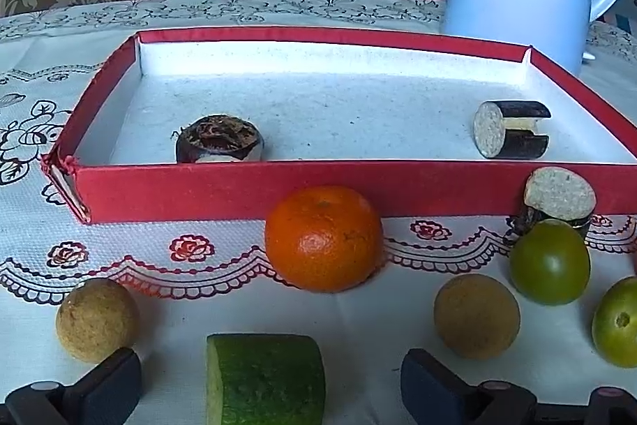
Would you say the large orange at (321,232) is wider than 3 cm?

Yes.

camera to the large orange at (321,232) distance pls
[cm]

18 cm.

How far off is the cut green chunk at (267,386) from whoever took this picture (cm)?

13 cm.

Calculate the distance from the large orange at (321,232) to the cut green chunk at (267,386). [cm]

7 cm.

